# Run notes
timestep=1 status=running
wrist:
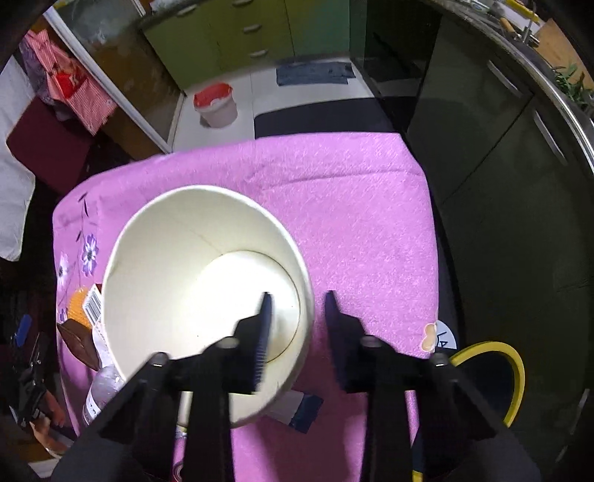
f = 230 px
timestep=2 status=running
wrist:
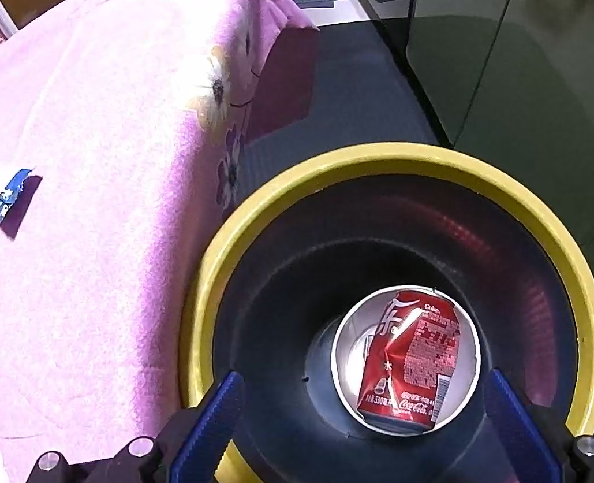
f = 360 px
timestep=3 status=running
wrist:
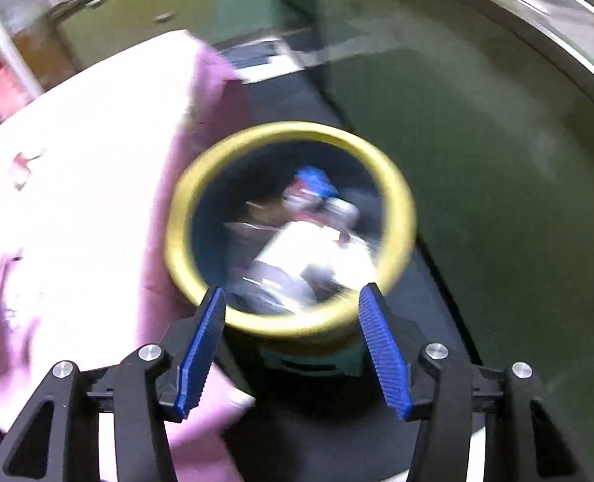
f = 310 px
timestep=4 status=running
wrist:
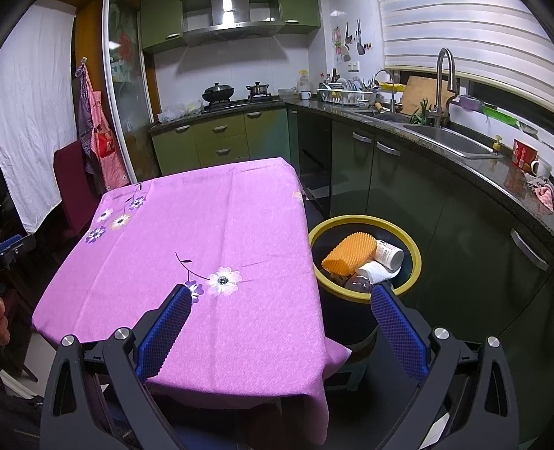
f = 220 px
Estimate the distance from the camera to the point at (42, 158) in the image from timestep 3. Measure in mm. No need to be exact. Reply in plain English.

Its depth is about 328 millimetres.

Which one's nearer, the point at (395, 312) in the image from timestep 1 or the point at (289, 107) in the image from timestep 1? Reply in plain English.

It's the point at (395, 312) in the image from timestep 1.

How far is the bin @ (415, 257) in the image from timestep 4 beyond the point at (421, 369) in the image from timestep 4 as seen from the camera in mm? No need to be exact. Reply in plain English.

Around 310 millimetres deeper.

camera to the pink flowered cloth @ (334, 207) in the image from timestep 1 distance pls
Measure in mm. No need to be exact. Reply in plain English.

172 millimetres, roughly.

